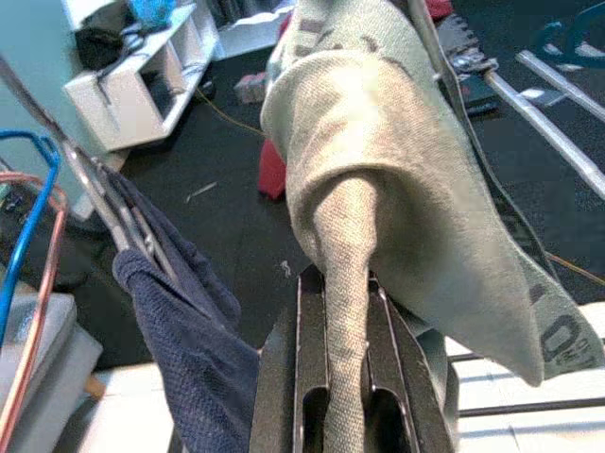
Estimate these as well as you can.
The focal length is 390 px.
viewer distance to the grey-green garment at (407, 189) ... 0.094 metres
shallower of pixel (369, 351) and pixel (90, 412) ... pixel (369, 351)
pixel (342, 224) depth ... 0.081 metres
